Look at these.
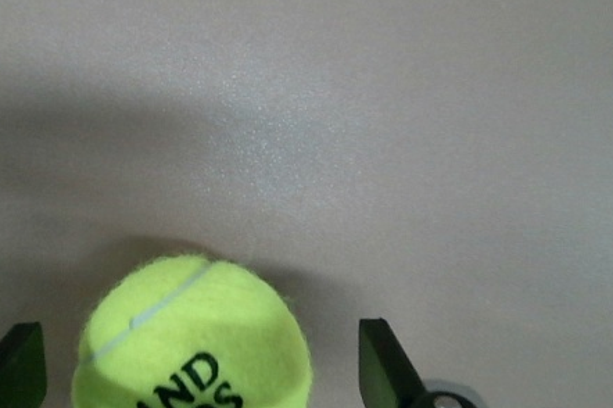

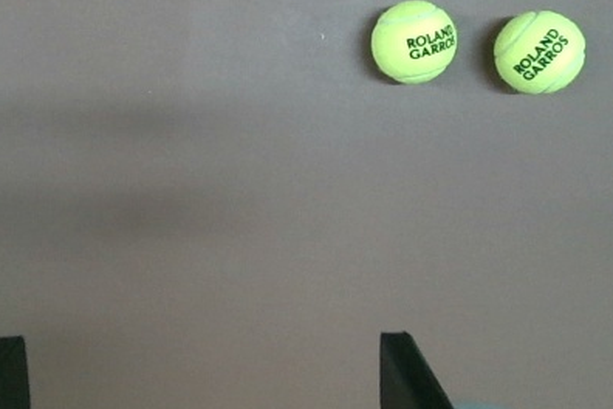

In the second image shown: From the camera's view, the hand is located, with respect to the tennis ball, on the left.
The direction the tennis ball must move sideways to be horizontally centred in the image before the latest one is right.
